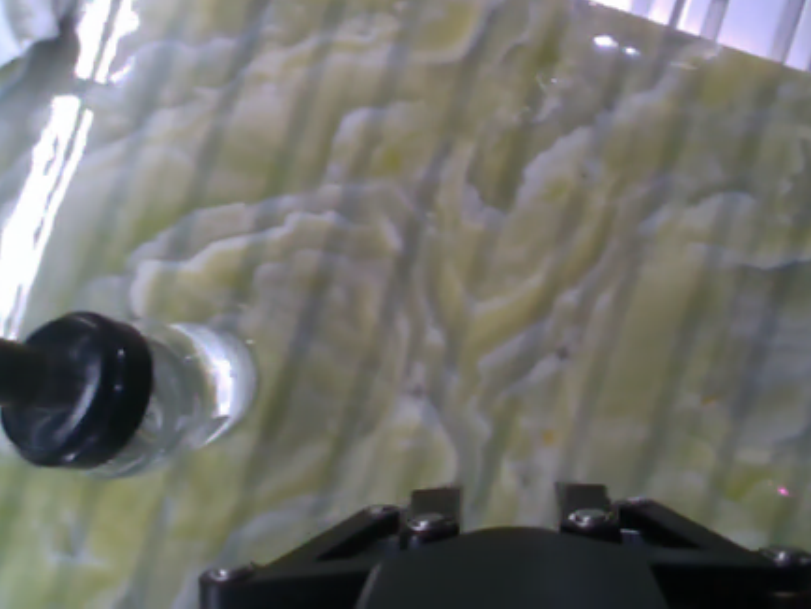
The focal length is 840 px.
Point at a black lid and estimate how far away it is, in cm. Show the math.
Location: (68, 382)
Opposite edges: (38, 329), (60, 465)
Size in the image = sqrt((60 - 38)^2 + (465 - 329)^2) = 138 px
Actual size: about 5.6 cm
Depth = focal length * actual size / size in the image = 840 * 5.6 / 138 = 34.1 cm
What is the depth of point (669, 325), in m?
0.459
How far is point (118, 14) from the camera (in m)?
0.461
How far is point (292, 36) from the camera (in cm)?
46.1
